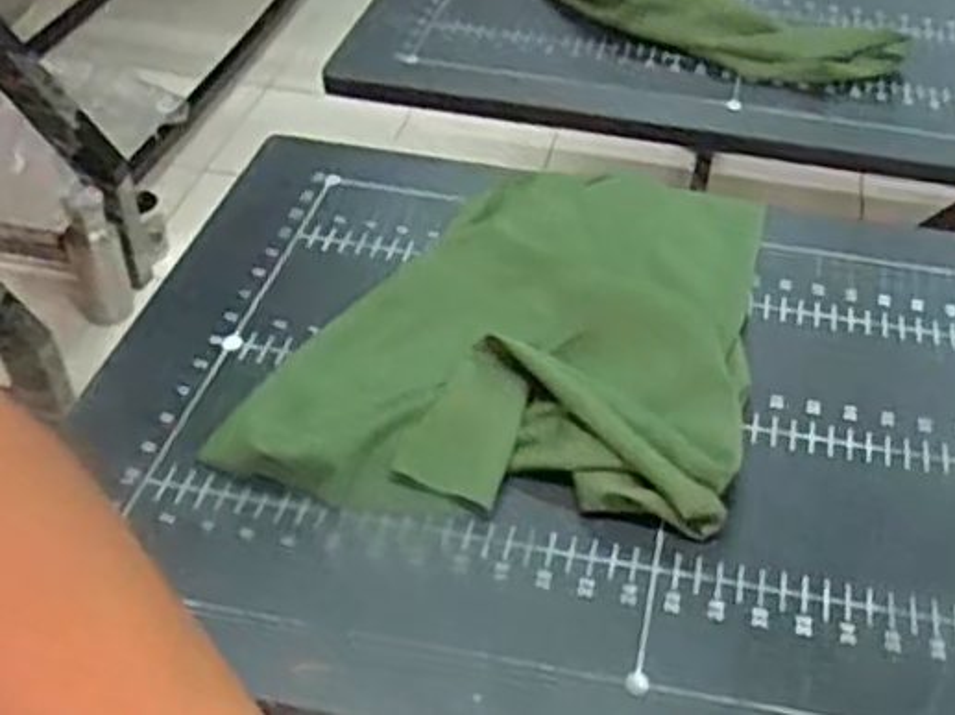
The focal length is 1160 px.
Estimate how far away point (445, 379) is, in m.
0.654
